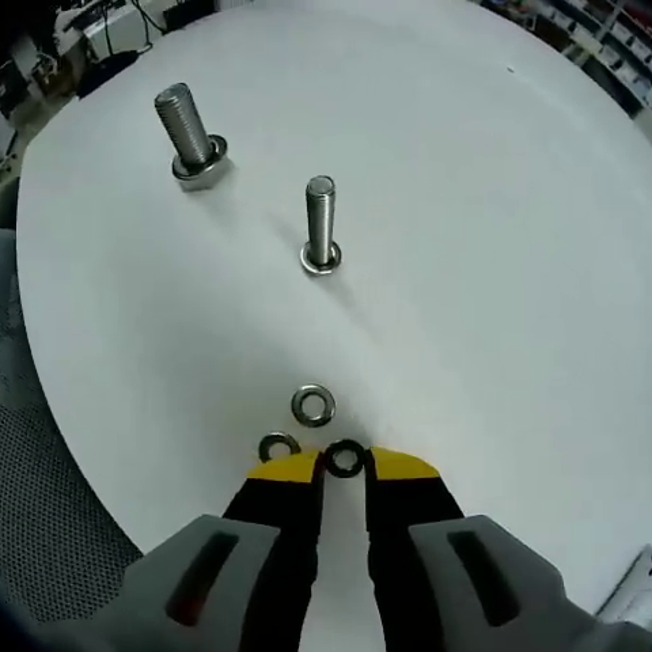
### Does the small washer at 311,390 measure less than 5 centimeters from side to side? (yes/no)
Yes.

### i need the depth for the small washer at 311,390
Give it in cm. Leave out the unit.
12.6

